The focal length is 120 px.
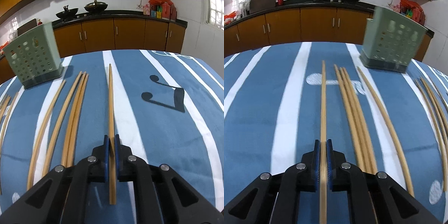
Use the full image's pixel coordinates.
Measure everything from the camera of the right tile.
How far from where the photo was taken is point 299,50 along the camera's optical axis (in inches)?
10.34

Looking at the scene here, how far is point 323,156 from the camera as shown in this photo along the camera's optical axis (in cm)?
11.7

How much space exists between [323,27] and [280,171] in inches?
52.87

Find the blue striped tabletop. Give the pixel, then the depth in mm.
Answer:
[248, 114], 136 mm

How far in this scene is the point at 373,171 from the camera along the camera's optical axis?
0.369 ft

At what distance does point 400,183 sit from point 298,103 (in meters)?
0.174

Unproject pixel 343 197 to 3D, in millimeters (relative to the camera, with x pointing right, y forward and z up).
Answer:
(10, 95, -87)

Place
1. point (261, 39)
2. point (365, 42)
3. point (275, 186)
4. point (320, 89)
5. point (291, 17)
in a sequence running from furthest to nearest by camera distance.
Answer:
point (261, 39) > point (291, 17) > point (365, 42) > point (320, 89) > point (275, 186)

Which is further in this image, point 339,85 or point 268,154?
point 339,85

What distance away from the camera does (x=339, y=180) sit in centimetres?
6.7

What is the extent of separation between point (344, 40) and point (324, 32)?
10.32 inches

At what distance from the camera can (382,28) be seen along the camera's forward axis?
16.5cm

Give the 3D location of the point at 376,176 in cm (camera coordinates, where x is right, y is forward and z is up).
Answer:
(2.8, 6.7, -4.3)

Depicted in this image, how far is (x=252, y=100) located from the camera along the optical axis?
0.500 ft

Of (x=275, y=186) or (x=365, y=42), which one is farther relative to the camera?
(x=365, y=42)

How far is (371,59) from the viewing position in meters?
0.227

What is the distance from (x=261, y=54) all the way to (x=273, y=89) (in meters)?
0.180

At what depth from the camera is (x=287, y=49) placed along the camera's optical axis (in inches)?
10.47
